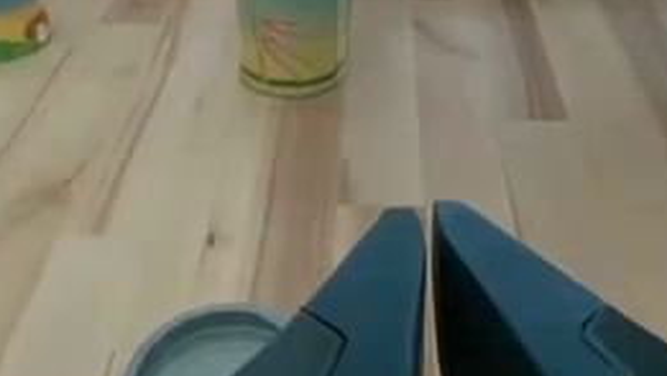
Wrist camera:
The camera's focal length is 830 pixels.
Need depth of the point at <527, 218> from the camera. 41.1 cm
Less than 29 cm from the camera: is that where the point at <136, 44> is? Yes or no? No
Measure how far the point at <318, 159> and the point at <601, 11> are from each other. 27.0 cm
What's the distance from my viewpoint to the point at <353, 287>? 8.1 cm
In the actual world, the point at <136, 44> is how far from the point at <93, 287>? 22.1 cm
